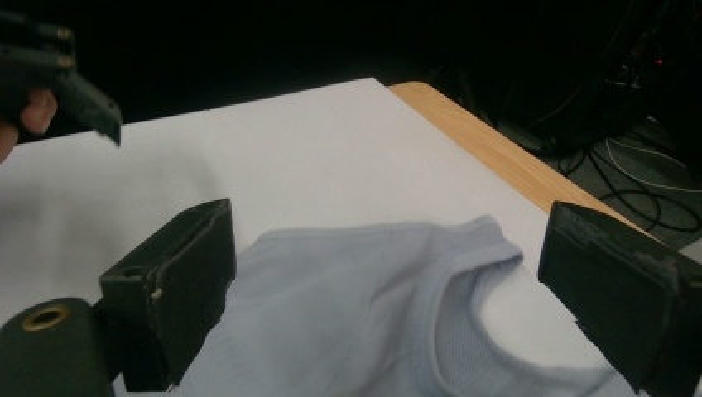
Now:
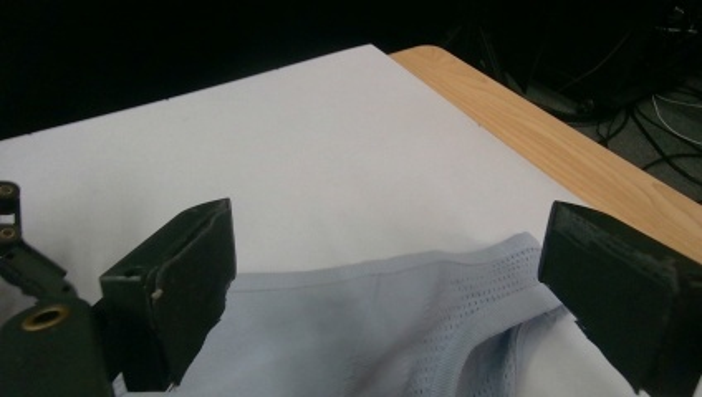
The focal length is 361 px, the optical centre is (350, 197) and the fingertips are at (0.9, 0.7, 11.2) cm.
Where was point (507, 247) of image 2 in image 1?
[475, 223]
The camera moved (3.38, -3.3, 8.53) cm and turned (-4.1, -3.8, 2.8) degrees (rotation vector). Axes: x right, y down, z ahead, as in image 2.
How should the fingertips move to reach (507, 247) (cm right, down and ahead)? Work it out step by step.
Match in image 1: (475, 223)
Lens distortion: small
Without the rotation = (475, 223) rotated by (4.1, 3.8, -2.8) degrees = (503, 191)
Shift in y = 191 − 247 = -56 px
Pixels from centre = 191 − 197 = -6 px
Depth = (focal length × move down − pixels from centre × move ahead) / shift = (361 × (-3.3) − (-6) × 8.53) / (-56) = (-1191.3 − (-51.18)) / (-56) = -1140.12 / (-56) = 20.4 cm
Right of the camera = (x − centre x) × depth / focal length = (507 − 350) × 20.4 / 361 = 8.9 cm
Down from the camera = (y − centre y) × depth / focal length = (247 − 197) × 20.4 / 361 = 2.8 cm
Offset = (right, down, depth) − fingertips = (8.9, 2.8, 20.4) − (0.9, 0.7, 11.2) = (8.0, 2.1, 9.2) cm
Would closing now pinch that exact spot? no
